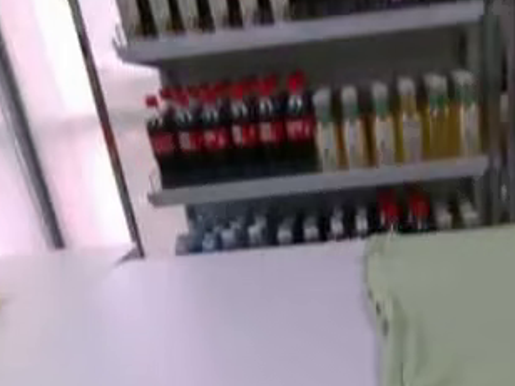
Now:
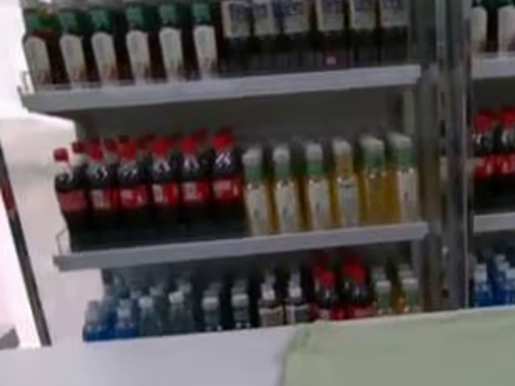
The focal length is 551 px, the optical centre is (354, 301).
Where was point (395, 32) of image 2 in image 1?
out of view
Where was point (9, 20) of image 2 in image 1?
out of view
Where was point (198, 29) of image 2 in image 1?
out of view
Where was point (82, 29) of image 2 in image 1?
out of view
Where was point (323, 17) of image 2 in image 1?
out of view
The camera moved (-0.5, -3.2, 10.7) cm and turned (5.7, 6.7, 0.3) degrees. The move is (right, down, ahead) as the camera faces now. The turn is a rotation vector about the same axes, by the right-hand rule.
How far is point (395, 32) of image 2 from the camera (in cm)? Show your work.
In image 1: out of view, so can't triangulate
Estimated depth ≈ 125.6 cm
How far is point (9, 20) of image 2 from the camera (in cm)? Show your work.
In image 1: out of view, so can't triangulate
Estimated depth ≈ 146.5 cm
